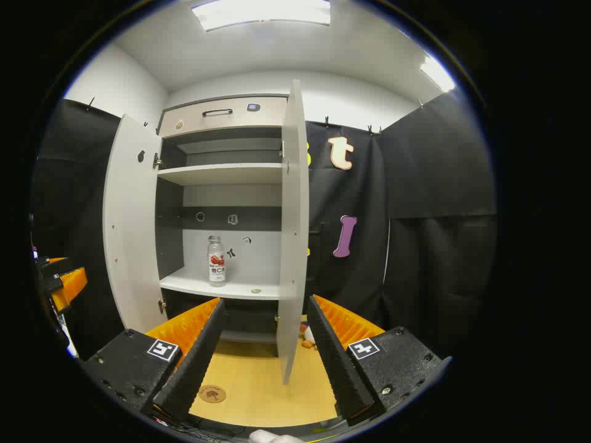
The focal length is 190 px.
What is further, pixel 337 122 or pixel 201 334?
pixel 337 122

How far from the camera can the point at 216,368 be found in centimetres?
36.2

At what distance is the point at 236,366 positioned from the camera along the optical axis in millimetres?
397

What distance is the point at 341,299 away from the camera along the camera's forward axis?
1029 millimetres

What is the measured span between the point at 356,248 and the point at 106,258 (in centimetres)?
116.2

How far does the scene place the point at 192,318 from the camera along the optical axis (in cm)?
9.5

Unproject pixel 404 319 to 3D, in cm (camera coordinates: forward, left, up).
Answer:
(77.3, -68.7, -60.4)

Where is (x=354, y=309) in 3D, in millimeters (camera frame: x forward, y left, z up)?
(1041, -421, -633)

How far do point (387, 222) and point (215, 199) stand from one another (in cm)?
97.6

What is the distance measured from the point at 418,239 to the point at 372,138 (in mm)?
764

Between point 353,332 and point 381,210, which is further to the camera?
point 381,210

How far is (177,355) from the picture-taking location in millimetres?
49

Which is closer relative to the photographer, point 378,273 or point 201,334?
point 201,334

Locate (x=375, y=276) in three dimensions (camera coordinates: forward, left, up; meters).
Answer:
(1.050, -0.524, -0.374)

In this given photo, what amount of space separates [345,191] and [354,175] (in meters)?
0.13

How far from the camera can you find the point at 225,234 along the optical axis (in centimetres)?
74.9

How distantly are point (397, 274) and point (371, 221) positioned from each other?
15.65 inches

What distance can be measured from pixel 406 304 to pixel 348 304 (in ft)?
1.33

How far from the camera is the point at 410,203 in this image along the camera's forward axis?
34.67 inches

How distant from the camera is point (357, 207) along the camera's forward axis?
40.58 inches

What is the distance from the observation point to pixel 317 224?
38.98 inches
